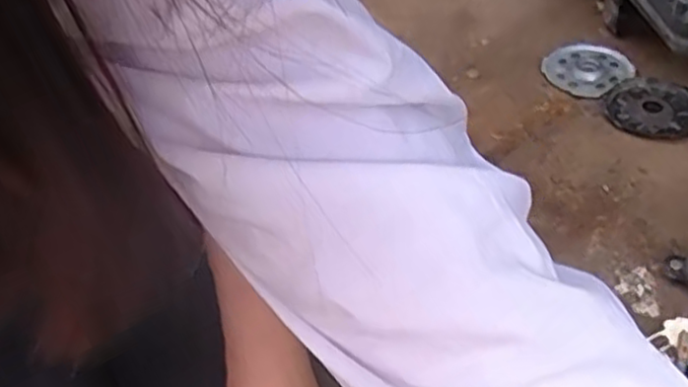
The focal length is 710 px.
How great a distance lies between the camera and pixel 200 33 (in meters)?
0.191

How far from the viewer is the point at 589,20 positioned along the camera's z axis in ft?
3.676

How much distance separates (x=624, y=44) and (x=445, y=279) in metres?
0.808

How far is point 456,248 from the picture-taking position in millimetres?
202

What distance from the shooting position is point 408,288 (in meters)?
0.206

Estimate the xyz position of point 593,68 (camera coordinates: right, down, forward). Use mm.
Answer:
(307, -153, 861)

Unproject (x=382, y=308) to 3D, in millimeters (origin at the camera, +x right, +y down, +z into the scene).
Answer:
(12, 34, 209)

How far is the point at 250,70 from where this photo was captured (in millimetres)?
194

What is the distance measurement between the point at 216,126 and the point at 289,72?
2.6 cm

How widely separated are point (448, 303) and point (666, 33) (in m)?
0.674

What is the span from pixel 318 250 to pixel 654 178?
613mm

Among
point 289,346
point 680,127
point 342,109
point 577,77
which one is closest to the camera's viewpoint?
point 342,109

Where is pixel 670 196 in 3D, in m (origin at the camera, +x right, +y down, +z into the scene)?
(0.332, 0.004, 0.708)

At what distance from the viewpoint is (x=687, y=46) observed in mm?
748

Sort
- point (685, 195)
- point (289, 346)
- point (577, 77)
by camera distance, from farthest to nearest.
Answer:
point (577, 77) > point (685, 195) > point (289, 346)

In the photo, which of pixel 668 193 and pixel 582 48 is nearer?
pixel 668 193

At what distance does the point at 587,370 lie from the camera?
0.208 m

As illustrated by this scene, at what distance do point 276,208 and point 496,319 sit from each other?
7.2cm

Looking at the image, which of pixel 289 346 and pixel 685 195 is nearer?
pixel 289 346

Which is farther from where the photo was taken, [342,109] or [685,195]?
[685,195]

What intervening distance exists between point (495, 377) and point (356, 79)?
98 millimetres

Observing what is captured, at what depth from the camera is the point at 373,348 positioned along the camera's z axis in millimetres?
227

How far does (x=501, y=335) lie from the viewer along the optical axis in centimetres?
20.5
